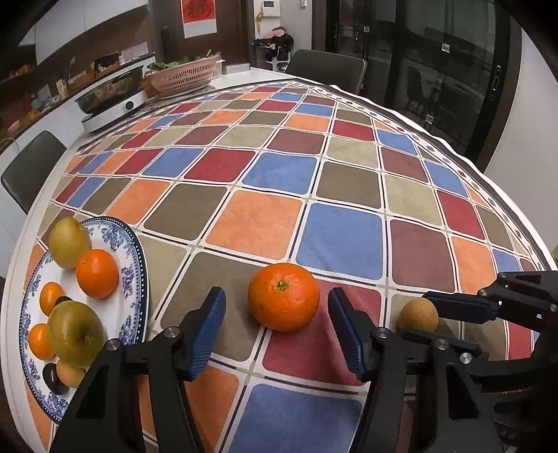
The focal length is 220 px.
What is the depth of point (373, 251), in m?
0.16
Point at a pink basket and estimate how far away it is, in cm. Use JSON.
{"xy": [184, 72], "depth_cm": 43.0}
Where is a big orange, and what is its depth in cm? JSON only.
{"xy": [283, 301], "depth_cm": 10.6}
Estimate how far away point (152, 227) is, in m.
0.18
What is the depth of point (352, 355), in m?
0.08
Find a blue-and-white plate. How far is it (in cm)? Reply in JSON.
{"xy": [136, 265], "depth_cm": 13.8}
